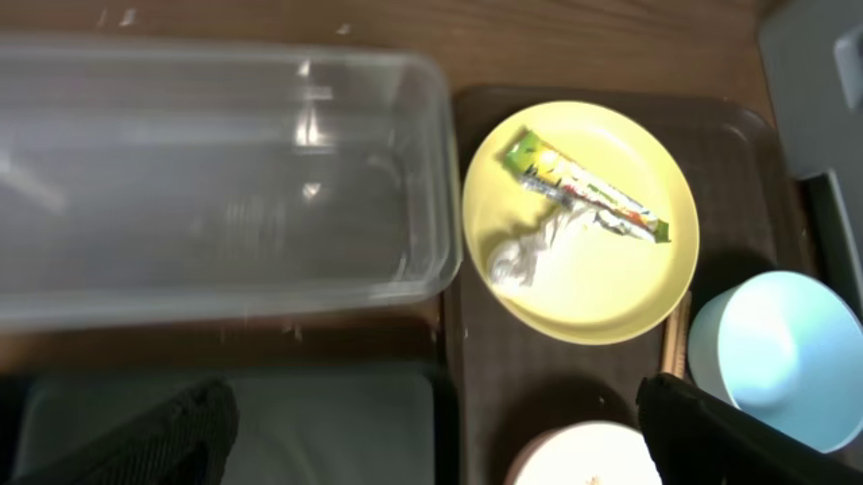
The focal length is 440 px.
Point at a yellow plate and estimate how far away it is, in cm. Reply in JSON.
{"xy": [598, 301], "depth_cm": 32.8}
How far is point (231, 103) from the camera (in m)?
0.29
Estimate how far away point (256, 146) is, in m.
0.32
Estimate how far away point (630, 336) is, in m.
0.31
